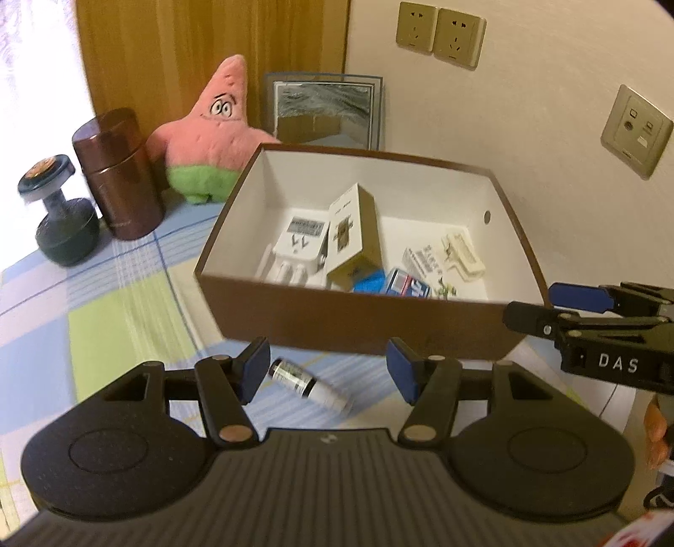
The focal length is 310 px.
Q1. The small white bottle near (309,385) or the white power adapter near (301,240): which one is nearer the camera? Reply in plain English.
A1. Depth-wise, of the small white bottle near (309,385) and the white power adapter near (301,240), the nearer is the small white bottle.

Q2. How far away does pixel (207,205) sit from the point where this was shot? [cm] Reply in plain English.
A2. Measured from the camera, pixel (207,205) is 49.8 cm away.

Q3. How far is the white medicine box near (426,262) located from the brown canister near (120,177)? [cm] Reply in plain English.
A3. The distance separating the white medicine box near (426,262) and the brown canister near (120,177) is roughly 44.8 cm.

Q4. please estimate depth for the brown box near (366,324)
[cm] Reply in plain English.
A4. The brown box near (366,324) lies at roughly 28.3 cm from the camera.

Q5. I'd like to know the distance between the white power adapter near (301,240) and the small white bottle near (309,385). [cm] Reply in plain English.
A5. As the crow flies, the white power adapter near (301,240) to the small white bottle near (309,385) is 18.9 cm.

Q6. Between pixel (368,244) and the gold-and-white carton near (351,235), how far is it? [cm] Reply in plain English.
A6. The distance separating the gold-and-white carton near (351,235) and pixel (368,244) is roughly 2.6 cm.

